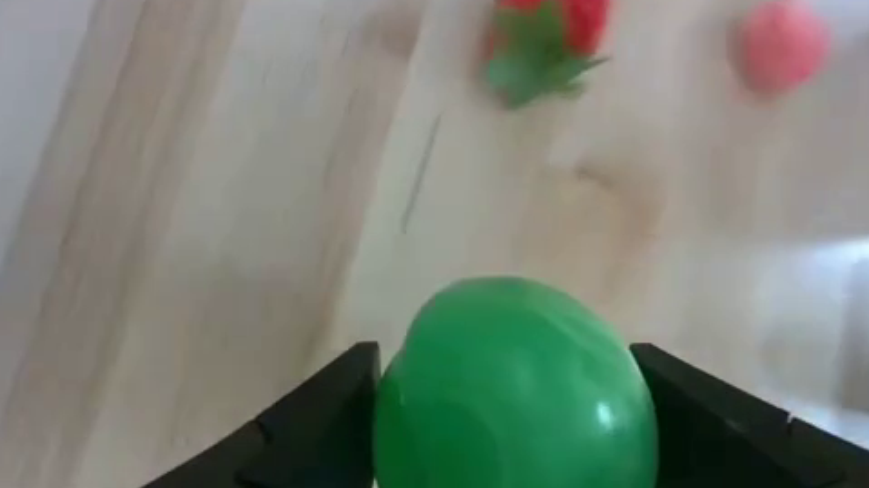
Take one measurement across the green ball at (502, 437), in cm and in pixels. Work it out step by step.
True span ≈ 4.1 cm
Opposite edges: (374, 437), (657, 437)
Apparent span = 657 - 374 = 283 px
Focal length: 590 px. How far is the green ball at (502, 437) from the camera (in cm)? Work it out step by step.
Depth = focal length · true span / apparent span = 590 · 4.1 / 283 = 8.5 cm
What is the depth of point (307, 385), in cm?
8.7
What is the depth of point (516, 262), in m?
0.168
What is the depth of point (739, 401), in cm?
7.9
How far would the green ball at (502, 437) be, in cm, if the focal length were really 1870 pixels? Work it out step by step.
Depth = focal length · true span / apparent span = 1870 · 4.1 / 283 = 27.1 cm
